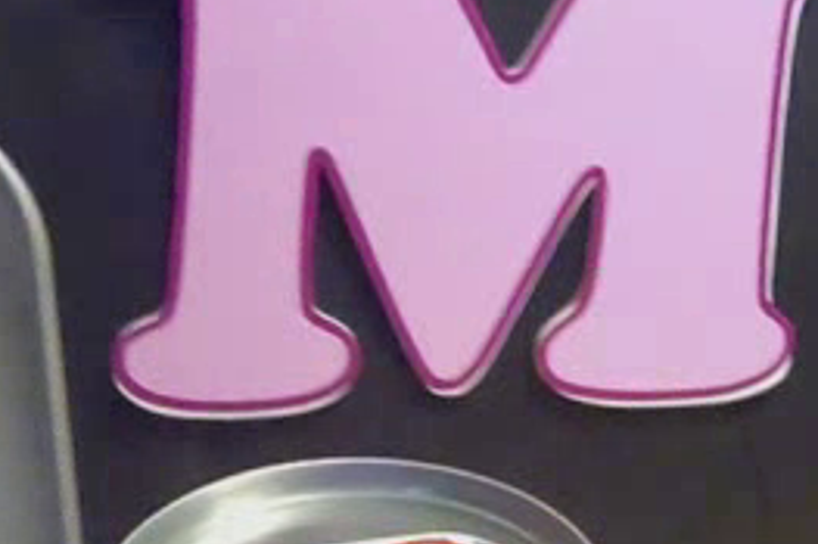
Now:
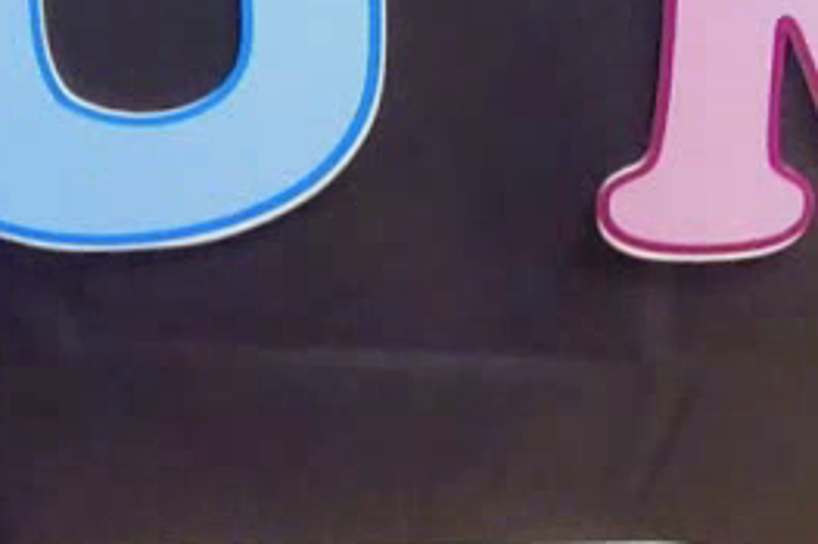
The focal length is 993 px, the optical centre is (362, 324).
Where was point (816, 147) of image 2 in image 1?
[359, 293]
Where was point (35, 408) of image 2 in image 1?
out of view
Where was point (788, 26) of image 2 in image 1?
[321, 159]
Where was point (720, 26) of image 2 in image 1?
[240, 162]
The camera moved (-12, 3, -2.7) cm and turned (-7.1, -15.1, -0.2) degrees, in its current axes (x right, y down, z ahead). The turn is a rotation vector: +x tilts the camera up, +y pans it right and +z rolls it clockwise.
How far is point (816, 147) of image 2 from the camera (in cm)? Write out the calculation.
Match in image 1: (359, 293)
Lens distortion: too large to triangulate
Depth by eye ~ 48.1 cm
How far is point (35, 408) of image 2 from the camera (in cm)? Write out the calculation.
Match in image 1: out of view, so can't triangulate
Depth by eye ~ 60.5 cm
